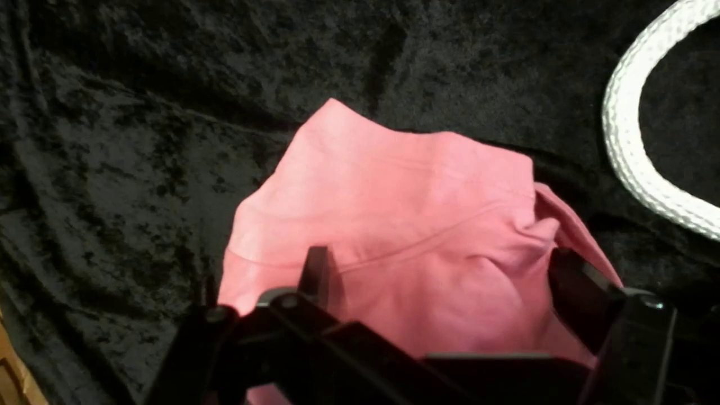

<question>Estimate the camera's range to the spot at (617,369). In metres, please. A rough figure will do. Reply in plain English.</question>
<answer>Seen from the camera, the spot at (617,369) lies at a depth of 0.08 meters.</answer>
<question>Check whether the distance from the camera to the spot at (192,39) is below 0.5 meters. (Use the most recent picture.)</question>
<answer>yes</answer>
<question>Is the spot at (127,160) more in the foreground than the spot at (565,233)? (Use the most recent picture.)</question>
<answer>no</answer>
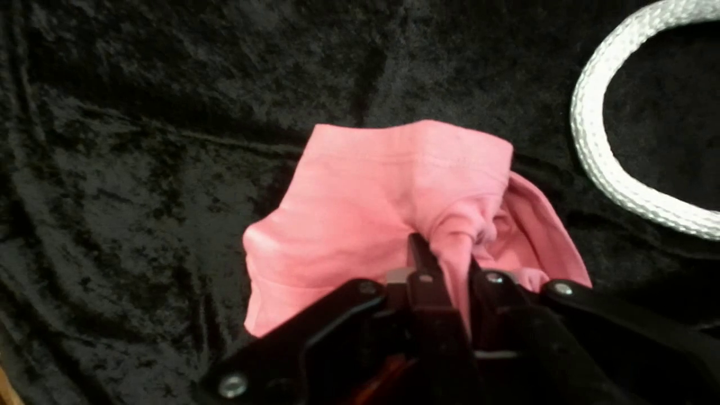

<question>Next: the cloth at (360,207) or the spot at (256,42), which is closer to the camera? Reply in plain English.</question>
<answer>Checking the cloth at (360,207) against the spot at (256,42), the one with less depth is the cloth at (360,207).</answer>
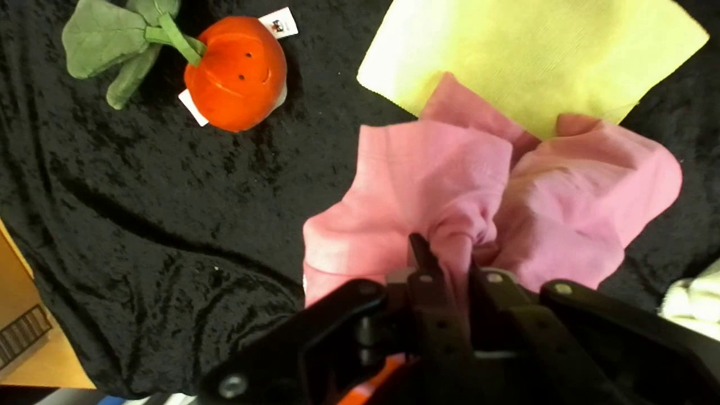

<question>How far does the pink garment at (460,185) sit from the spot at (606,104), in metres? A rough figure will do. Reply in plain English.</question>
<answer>The distance from the spot at (606,104) to the pink garment at (460,185) is 0.22 meters.</answer>
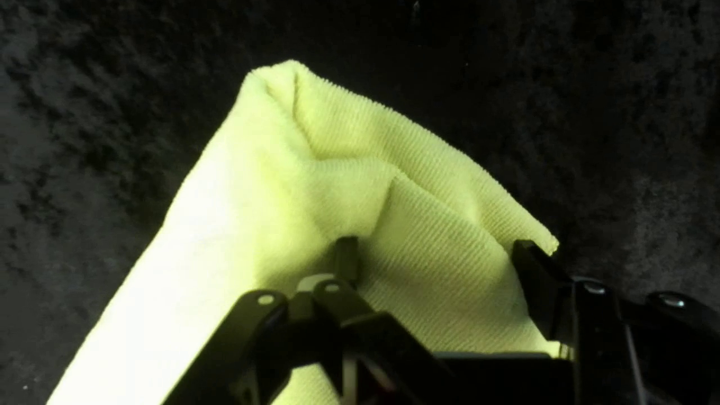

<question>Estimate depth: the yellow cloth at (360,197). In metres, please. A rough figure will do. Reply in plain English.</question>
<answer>The yellow cloth at (360,197) lies at roughly 0.14 meters from the camera.</answer>
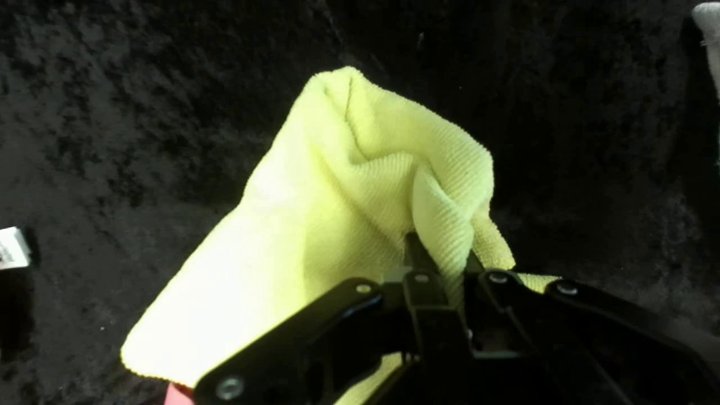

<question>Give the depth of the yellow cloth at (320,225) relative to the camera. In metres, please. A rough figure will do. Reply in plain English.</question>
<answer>By my estimate, the yellow cloth at (320,225) is 0.18 meters from the camera.</answer>
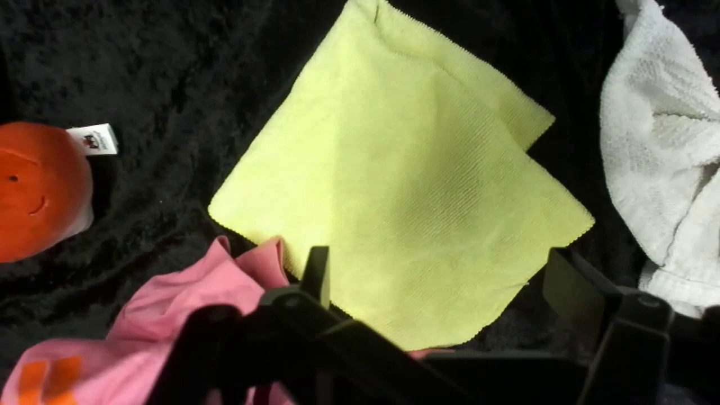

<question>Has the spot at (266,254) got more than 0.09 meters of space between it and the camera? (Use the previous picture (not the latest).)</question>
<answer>yes</answer>
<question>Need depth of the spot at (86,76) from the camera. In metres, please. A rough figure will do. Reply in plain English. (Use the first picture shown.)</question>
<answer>From the lens, the spot at (86,76) is about 0.22 meters away.</answer>
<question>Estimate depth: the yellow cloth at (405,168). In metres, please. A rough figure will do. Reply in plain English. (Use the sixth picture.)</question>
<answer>The distance between the lens and the yellow cloth at (405,168) is 0.25 meters.</answer>
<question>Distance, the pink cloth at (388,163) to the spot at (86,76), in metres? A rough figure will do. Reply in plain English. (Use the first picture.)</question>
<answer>The spot at (86,76) lies at a distance from the pink cloth at (388,163) of about 0.17 meters.</answer>
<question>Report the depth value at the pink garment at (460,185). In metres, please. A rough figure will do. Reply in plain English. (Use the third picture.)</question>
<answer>The camera sees the pink garment at (460,185) at a depth of 0.16 meters.</answer>
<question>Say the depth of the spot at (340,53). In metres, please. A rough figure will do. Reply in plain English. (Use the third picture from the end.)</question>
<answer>The spot at (340,53) has a depth from the camera of 0.17 meters.</answer>
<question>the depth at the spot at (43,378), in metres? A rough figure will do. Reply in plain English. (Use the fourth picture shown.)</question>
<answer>The spot at (43,378) has a depth from the camera of 0.17 meters.</answer>
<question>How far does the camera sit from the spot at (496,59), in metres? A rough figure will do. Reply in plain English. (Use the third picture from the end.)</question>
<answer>The distance from the camera to the spot at (496,59) is 0.17 meters.</answer>
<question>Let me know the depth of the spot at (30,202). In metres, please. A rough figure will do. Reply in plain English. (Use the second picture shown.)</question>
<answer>The camera sees the spot at (30,202) at a depth of 0.24 meters.</answer>
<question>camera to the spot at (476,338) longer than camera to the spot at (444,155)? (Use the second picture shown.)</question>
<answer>no</answer>
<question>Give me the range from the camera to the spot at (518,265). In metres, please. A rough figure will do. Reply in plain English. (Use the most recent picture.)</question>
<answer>The estimated depth of the spot at (518,265) from the camera is 0.25 meters.</answer>
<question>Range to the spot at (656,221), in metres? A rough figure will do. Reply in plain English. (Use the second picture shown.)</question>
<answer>The distance from the camera to the spot at (656,221) comes out to 0.20 meters.</answer>
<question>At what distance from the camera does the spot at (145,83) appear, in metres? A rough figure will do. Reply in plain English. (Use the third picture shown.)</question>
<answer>The camera is separated from the spot at (145,83) by 0.38 meters.</answer>
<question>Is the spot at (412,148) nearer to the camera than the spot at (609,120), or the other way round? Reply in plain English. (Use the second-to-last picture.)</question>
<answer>For the spot at (609,120) versus the spot at (412,148), closer to the camera is the spot at (412,148).</answer>
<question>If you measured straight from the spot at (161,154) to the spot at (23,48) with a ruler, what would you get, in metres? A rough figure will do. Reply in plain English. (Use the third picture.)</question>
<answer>The straight-line distance between the spot at (161,154) and the spot at (23,48) is 0.16 meters.</answer>
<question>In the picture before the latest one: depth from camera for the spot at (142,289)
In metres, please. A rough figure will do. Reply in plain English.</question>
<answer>The photo places the spot at (142,289) at a depth of 0.21 meters.</answer>
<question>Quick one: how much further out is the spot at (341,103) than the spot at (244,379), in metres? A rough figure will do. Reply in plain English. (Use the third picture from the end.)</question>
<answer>Seen from the camera, the spot at (341,103) lies further off than the spot at (244,379) by about 0.06 meters.</answer>
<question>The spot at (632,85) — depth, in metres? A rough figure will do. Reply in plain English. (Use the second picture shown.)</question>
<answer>Relative to the camera, the spot at (632,85) sits at a depth of 0.20 meters.</answer>
